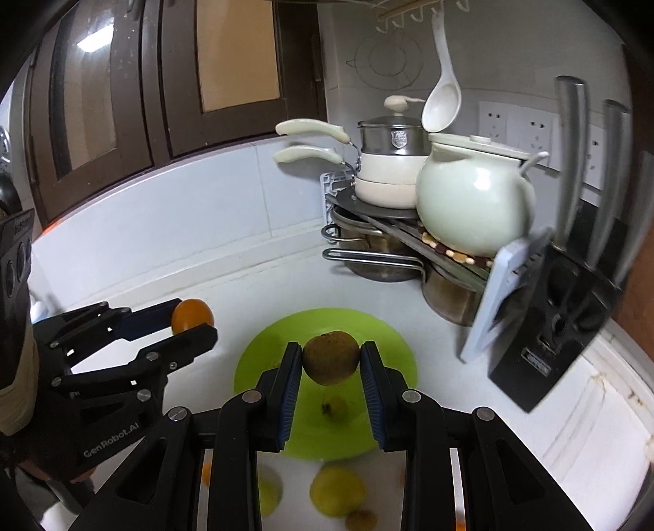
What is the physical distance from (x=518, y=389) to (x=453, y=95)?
0.398 metres

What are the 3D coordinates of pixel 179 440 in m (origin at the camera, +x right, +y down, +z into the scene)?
(-0.043, 0.046, 0.052)

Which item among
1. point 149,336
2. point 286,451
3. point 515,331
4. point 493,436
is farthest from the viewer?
point 149,336

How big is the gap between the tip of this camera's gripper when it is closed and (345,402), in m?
0.145

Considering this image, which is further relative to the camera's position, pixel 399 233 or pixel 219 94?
pixel 219 94

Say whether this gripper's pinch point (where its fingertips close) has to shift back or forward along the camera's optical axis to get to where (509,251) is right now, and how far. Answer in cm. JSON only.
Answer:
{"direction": "forward", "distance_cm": 5.9}

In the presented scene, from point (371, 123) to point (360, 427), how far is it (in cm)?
41.9

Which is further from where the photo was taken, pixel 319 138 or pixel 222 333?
pixel 319 138

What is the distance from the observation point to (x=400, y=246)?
39.6cm

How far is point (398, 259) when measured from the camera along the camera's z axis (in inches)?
15.40

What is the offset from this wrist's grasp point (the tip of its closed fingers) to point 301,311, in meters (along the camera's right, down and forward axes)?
(-0.045, 0.009, 0.240)

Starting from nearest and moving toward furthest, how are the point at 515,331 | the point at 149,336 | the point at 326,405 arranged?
the point at 326,405 → the point at 515,331 → the point at 149,336

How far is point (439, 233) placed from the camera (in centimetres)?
26.6

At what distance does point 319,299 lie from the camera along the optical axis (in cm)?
42.5

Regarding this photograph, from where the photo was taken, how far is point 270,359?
1.034 ft

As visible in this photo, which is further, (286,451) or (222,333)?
(222,333)

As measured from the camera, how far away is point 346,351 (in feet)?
0.374

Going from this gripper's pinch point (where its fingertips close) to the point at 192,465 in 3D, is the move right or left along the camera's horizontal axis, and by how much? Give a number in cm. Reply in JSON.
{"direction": "left", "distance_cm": 4.2}

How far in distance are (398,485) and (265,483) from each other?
127 millimetres

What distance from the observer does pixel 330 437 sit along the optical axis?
0.730ft

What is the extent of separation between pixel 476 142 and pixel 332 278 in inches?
13.51

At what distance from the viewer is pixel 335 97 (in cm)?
44.1

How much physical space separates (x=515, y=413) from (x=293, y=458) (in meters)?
0.263

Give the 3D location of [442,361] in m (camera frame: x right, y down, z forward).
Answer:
(0.147, 0.106, 0.300)

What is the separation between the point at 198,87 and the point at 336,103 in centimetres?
30.1

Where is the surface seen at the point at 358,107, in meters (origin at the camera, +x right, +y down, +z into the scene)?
(0.056, -0.355, 0.427)

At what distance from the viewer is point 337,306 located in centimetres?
40.7
